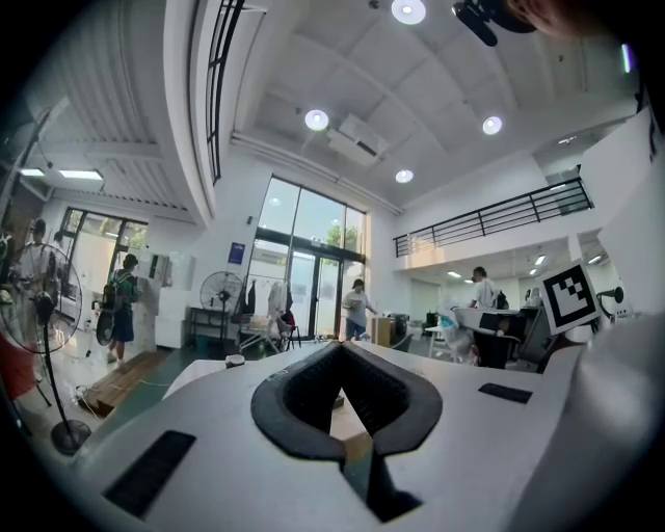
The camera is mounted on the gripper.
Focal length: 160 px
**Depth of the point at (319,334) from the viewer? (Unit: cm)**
approx. 413.5 centimetres

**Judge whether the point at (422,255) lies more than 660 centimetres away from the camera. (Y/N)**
N

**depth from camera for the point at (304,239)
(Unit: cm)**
approx. 427.2 centimetres

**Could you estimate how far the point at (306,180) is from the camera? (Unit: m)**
approx. 4.407 metres

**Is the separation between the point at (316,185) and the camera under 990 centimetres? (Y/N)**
Y

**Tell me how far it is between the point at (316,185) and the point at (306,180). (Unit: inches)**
approx. 14.4 inches

